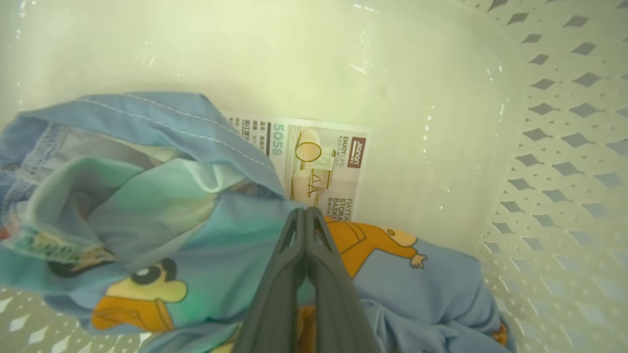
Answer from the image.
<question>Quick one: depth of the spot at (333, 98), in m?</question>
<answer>~0.116 metres.</answer>
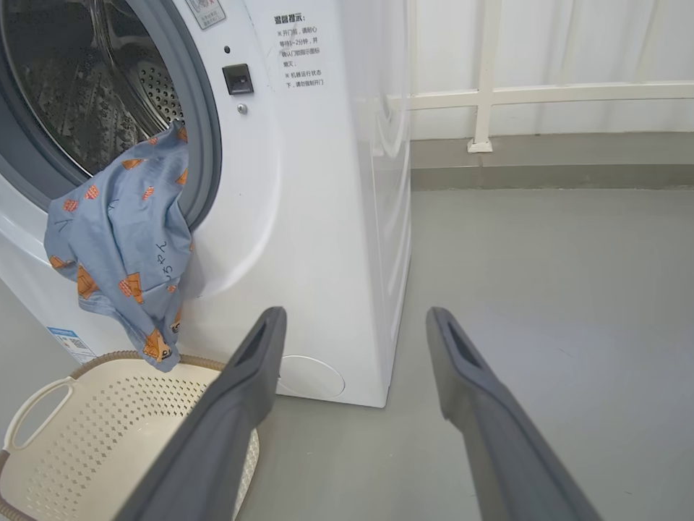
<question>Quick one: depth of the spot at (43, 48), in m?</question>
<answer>~0.445 metres.</answer>
